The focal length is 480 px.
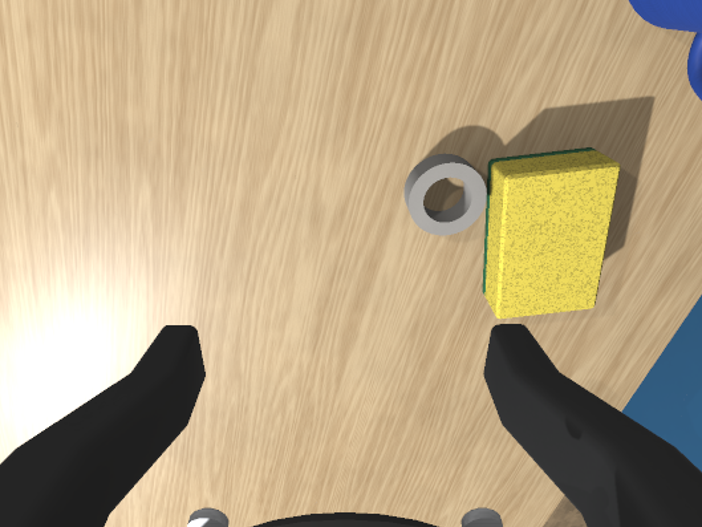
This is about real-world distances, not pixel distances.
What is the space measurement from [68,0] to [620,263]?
0.408 meters

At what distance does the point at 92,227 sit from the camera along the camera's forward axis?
0.328 m

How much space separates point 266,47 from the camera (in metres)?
0.278

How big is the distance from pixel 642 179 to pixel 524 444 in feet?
0.991

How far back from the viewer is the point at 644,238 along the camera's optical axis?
362mm

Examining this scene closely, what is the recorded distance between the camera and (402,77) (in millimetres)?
292

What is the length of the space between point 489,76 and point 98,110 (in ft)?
0.794

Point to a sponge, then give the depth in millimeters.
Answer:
(547,230), 313 millimeters

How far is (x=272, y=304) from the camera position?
0.371m

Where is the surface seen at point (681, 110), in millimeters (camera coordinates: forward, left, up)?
(314, -215, 100)

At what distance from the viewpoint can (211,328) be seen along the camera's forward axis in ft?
1.242

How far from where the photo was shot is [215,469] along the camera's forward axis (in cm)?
46.3

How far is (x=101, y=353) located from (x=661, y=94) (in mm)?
446

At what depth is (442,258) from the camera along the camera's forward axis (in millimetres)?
359

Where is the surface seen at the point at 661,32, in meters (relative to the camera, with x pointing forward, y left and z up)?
(0.289, -0.187, 0.139)

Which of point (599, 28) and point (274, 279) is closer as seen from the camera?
point (599, 28)
